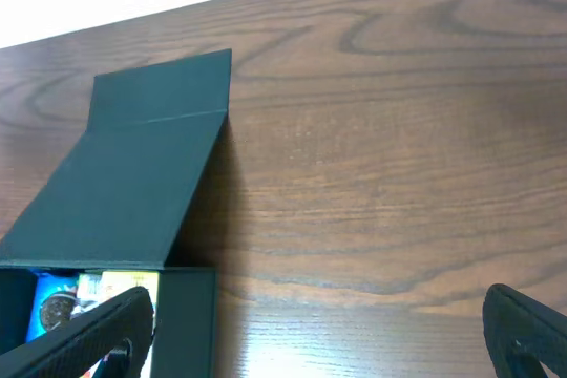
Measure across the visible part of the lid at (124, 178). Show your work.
True span ≈ 25.9 cm
Edge pixels: (72, 267), (198, 55)
Apparent span = √((198 − 72)² + (267 − 55)²) = 247 px
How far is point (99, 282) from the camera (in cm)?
34.1
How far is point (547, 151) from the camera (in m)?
0.28
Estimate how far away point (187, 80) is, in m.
0.40
